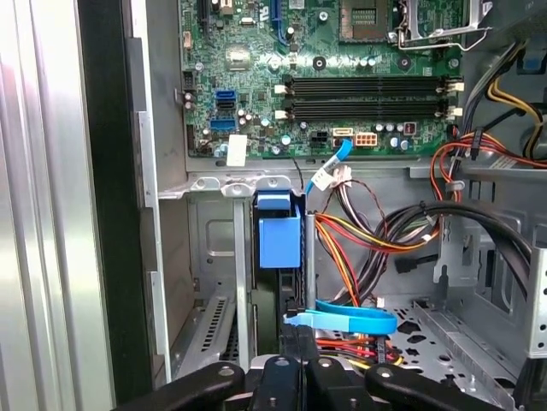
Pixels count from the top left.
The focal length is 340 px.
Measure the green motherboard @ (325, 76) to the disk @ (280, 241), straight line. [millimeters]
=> Around 187 millimeters.
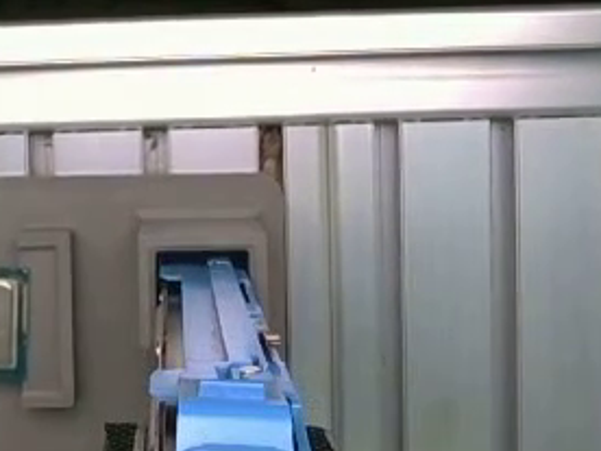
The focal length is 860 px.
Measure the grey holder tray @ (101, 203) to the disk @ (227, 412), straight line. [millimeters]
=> Around 164 millimeters.
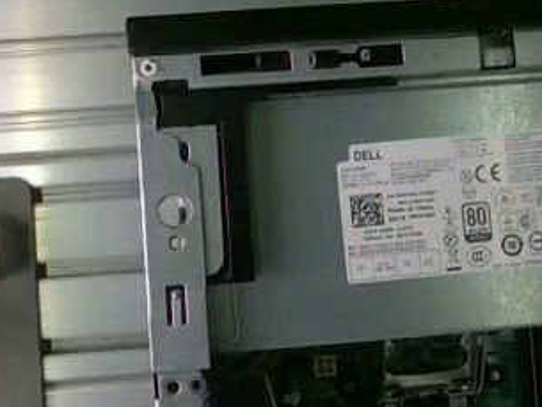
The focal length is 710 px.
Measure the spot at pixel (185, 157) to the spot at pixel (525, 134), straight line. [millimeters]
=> Around 107 millimeters.
